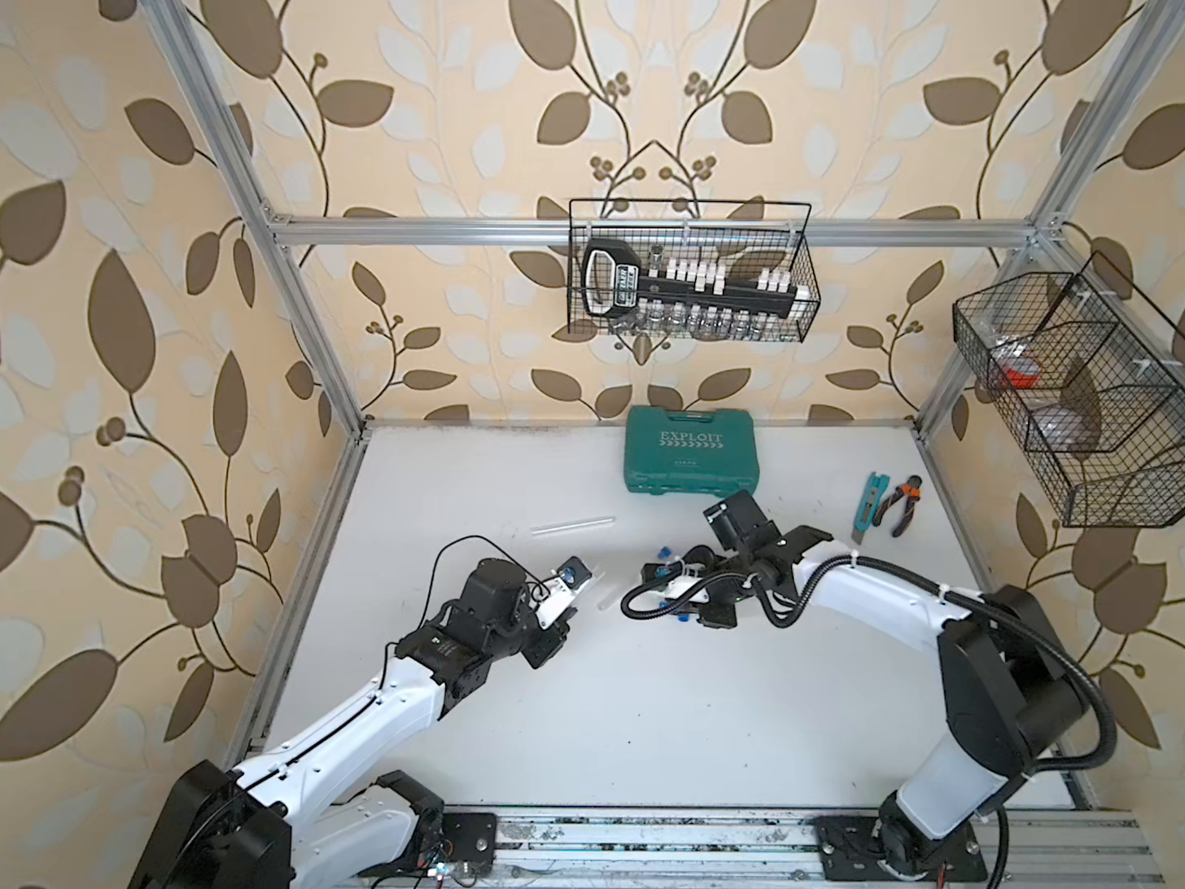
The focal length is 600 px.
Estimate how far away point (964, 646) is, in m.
0.46
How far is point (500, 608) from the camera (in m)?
0.65
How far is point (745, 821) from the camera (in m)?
0.79
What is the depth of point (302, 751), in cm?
46.5
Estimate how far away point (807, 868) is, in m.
0.74
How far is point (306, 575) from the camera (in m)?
1.07
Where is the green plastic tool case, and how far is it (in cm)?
(724, 462), 111.0 cm
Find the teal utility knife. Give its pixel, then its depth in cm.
(876, 485), 111.7 cm
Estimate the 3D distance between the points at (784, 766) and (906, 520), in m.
0.49
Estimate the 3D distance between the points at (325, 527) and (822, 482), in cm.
94.2
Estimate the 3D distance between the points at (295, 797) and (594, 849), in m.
0.46
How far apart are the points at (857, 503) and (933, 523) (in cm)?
13.3
